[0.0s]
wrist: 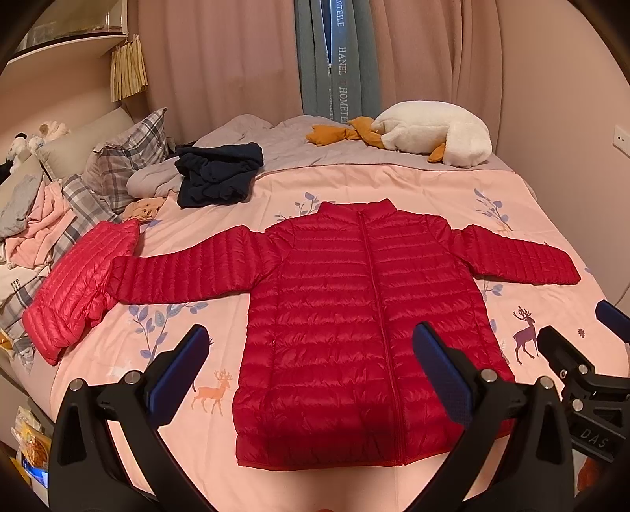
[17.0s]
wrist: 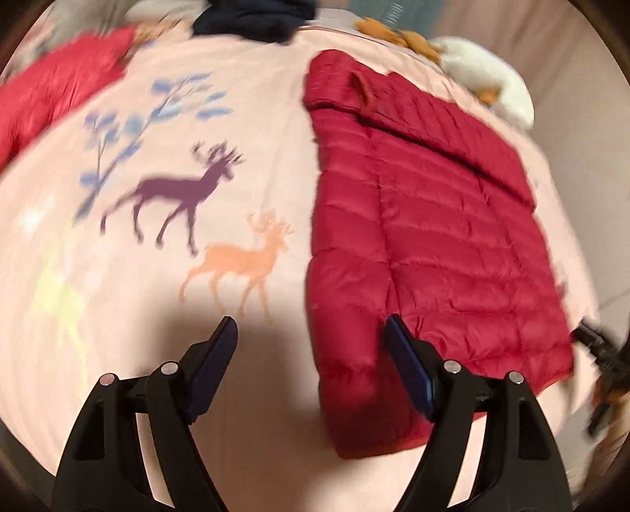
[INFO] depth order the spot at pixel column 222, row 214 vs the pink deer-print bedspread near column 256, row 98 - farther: the pink deer-print bedspread near column 256, row 98
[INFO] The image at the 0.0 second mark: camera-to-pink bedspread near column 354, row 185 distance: 0.72 metres
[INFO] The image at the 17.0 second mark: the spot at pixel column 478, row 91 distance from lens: 0.57 metres
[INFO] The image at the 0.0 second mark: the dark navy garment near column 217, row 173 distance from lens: 0.68 metres
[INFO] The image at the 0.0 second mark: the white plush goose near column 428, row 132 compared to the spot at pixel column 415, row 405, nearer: the spot at pixel column 415, row 405
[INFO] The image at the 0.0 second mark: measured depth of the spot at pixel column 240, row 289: 0.44 metres
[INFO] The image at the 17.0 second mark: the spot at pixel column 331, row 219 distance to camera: 0.16 metres
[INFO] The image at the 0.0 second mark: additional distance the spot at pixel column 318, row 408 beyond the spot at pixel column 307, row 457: 0.05 metres
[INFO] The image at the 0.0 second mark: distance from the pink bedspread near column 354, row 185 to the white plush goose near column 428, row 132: 0.36 metres
